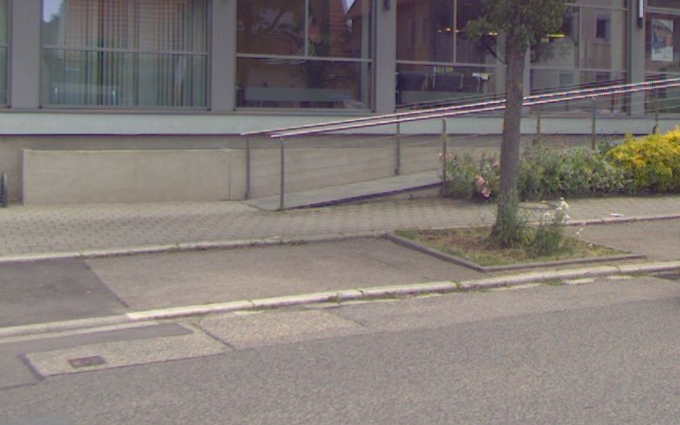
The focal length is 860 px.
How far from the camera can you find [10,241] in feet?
29.9

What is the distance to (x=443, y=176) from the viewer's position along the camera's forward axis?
13.4 metres

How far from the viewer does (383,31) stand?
14847 mm

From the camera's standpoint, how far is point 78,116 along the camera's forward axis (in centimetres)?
1296

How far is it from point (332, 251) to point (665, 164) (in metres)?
7.81

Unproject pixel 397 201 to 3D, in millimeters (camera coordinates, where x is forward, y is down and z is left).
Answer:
(12387, -165, -831)

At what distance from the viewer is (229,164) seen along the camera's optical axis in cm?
1351

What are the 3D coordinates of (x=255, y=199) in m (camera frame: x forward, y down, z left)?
(12.51, -0.19, 1.21)

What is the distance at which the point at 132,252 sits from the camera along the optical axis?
29.4 feet

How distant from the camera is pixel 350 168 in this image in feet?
47.1

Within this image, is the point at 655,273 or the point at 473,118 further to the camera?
the point at 473,118

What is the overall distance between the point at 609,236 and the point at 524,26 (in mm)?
2673

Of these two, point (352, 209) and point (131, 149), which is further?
point (131, 149)

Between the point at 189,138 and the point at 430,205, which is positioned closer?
the point at 430,205

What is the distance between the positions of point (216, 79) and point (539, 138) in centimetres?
613

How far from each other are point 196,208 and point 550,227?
15.0ft

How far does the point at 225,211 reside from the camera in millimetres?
11352

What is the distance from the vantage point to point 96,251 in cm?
902

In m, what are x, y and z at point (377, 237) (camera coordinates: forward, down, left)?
(9.95, 0.27, -0.43)

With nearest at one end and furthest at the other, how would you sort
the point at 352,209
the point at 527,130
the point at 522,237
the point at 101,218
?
1. the point at 522,237
2. the point at 101,218
3. the point at 352,209
4. the point at 527,130

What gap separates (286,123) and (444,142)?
9.33 feet

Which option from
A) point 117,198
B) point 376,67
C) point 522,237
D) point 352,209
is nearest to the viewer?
point 522,237

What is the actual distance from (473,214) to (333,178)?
3222 mm
